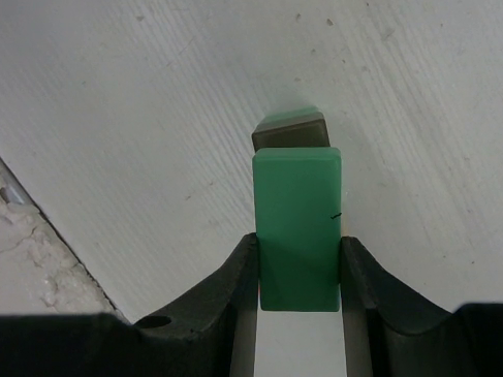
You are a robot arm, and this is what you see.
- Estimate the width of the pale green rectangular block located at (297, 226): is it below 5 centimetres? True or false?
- True
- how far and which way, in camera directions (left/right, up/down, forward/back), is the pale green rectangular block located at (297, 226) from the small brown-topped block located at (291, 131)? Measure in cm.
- Right 0.3 centimetres, then down 3.4 centimetres, then back 1.3 centimetres
